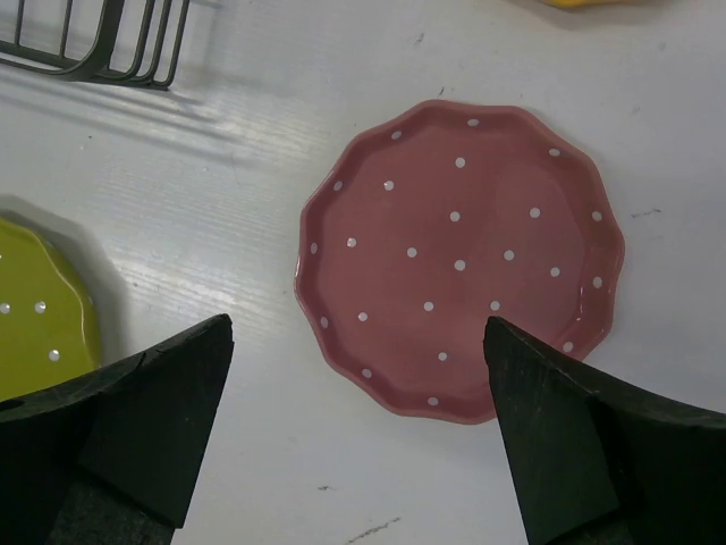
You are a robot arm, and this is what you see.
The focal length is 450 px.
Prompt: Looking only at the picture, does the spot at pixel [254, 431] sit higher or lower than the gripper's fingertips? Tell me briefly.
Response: The spot at pixel [254, 431] is lower in the picture.

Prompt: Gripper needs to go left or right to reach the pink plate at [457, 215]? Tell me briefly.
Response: The pink plate at [457, 215] lies to the gripper's right.

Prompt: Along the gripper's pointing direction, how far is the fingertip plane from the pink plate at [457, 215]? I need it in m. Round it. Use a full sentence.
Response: Ignoring sideways offset, the pink plate at [457, 215] is ahead of the fingertips along the approach axis by 0.12 metres.

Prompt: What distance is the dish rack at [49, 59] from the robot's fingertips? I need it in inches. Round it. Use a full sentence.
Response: The gap between the jaw tips and the dish rack at [49, 59] is about 11 inches.

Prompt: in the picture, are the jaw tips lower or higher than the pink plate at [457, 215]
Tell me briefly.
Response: In the picture, the jaw tips appear lower than the pink plate at [457, 215].

